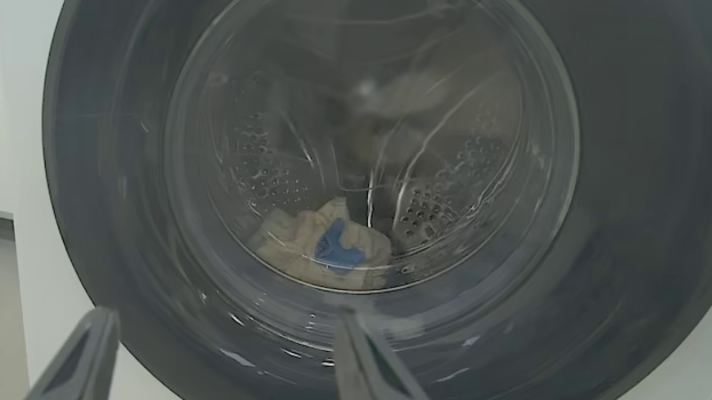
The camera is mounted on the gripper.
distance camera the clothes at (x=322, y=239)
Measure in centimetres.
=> approx. 55.4cm
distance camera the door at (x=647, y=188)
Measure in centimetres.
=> approx. 40.2cm
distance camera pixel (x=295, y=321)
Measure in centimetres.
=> approx. 50.0cm
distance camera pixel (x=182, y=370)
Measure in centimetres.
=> approx. 45.5cm
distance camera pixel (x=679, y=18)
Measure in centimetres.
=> approx. 36.3cm
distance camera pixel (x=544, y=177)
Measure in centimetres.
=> approx. 44.2cm
